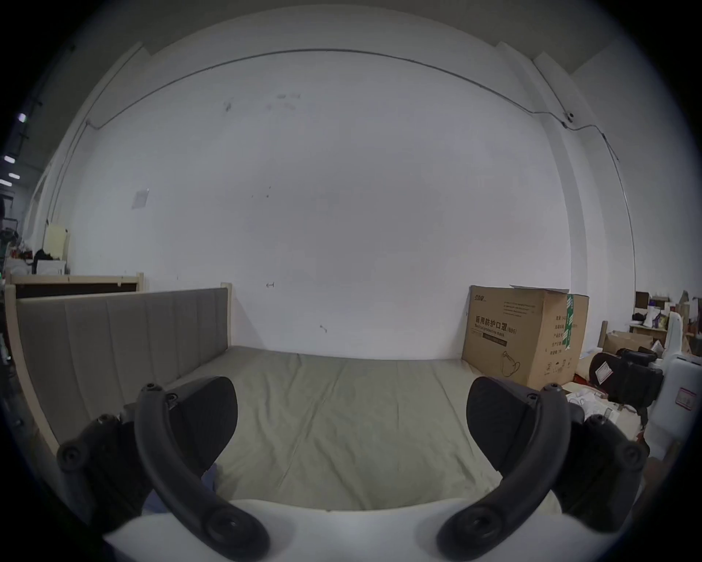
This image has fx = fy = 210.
Tell me if point (321, 312) is nearer to the camera than 86 cm.
Answer:
no
Would point (309, 164) be farther from the viewpoint than point (171, 303)?
Answer:
yes
What depth would a depth sensor at the camera report for point (322, 424) (centimeters)?
Answer:
approx. 54.0 cm
How far does the camera sit from point (263, 168) (centimeters)?
Answer:
approx. 114.6 cm
Can you tell how far point (440, 456) is from the camera (centimeters)?
Answer:
approx. 39.5 cm
How far is point (171, 303) to point (321, 312) (centimeters)?
Answer:
approx. 78.0 cm
Find the depth of point (372, 396). Use centimeters.
Answer:
approx. 74.2 cm
What is the distance between point (263, 168) and point (372, 396), measured point to point (centimeters)?
Answer:
approx. 142.1 cm
